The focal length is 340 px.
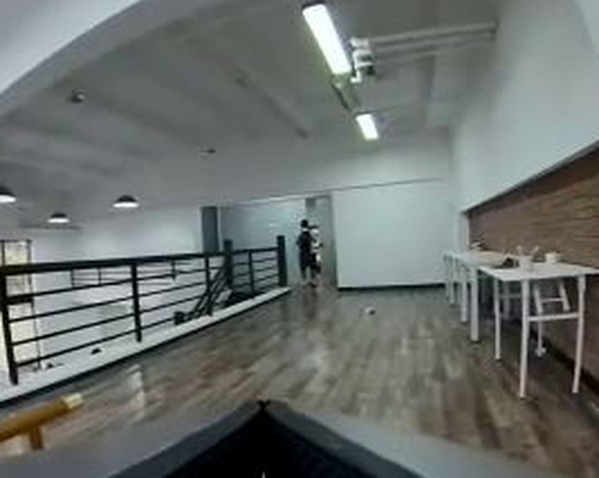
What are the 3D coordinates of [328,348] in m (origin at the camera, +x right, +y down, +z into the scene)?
(0.289, 1.060, 3.195)

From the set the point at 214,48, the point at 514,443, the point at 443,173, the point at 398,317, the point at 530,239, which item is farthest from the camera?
the point at 443,173

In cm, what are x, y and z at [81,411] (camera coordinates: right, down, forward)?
(-142.2, 115.6, 184.1)

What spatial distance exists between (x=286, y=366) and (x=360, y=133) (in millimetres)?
4065

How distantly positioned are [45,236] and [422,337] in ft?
17.77

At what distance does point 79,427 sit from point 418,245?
16.911 feet

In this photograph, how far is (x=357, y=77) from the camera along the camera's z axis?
3394 mm

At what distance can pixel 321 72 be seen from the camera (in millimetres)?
4003

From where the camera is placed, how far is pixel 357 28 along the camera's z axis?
3.04 meters

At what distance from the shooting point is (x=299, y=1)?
2.64 m

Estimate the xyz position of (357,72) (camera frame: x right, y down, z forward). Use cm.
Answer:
(62.6, -172.2, 332.9)

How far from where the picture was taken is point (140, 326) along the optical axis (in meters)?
3.20

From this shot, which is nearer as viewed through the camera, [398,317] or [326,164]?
[398,317]

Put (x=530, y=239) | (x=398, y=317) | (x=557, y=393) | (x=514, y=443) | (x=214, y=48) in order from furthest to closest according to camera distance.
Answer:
(x=398, y=317)
(x=214, y=48)
(x=530, y=239)
(x=557, y=393)
(x=514, y=443)

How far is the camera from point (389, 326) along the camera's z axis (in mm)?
3830

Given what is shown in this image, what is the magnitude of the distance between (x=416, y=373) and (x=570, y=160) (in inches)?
69.74

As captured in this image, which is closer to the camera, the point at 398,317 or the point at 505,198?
the point at 505,198

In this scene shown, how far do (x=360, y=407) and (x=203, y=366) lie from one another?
1.48 metres

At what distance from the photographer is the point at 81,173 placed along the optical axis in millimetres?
4733

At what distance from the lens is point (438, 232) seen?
17.937ft

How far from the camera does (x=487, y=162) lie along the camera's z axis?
362.4 cm

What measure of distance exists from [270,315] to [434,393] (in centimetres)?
317.2

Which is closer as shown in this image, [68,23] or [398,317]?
[68,23]
